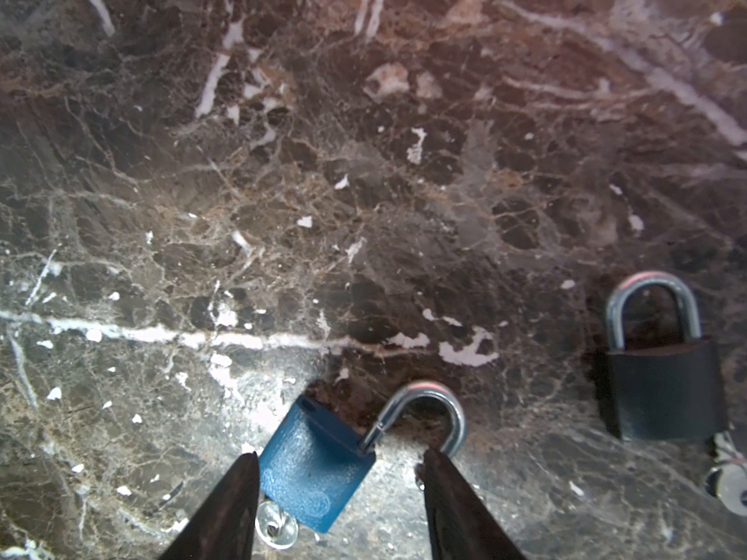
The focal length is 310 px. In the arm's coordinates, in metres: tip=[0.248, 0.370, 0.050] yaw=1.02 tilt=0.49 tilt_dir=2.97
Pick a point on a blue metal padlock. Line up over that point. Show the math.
Blue metal padlock: at (316, 461)
Going straight down, the gripper lands at: (348, 431)
Error right in the image ≈ -0.011 m
Error up in the image ≈ -0.009 m
Image right, in the arm's axes = (cos(yaw), sin(yaw)) = (cos(1.02), sin(1.02)) = (0.523, 0.852)
Image up, in the arm's axes = (-sin(yaw), cos(yaw)) = (-0.852, 0.523)
Move = error right · image right + error up · image up = -0.011 · (0.523, 0.852) + (-0.009) · (-0.852, 0.523) = (0.002, -0.014) m
Goal = tip + move = (0.248, 0.370) + (0.002, -0.014) = (0.250, 0.356) m
Length of the move = √(0.002² + (-0.014)²) = 0.014 m
Lined up to begin with (within 0.02 m)? 0.014 < 0.02, so yes
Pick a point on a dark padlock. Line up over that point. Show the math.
Dark padlock: at (665, 380)
Going straight down, the gripper lands at: (348, 431)
Error right in the image ≈ 0.101 m
Error up in the image ≈ 0.025 m
Image right, in the arm's axes = (cos(yaw), sin(yaw)) = (cos(1.02), sin(1.02)) = (0.523, 0.852)
Image up, in the arm's axes = (-sin(yaw), cos(yaw)) = (-0.852, 0.523)
Move = error right · image right + error up · image up = 0.101 · (0.523, 0.852) + 0.025 · (-0.852, 0.523) = (0.032, 0.099) m
Goal = tip + move = (0.248, 0.370) + (0.032, 0.099) = (0.280, 0.469) m
Length of the move = √(0.032² + 0.099²) = 0.104 m
Lined up to begin with (within 0.02 m)? 0.104 ≥ 0.02, so no
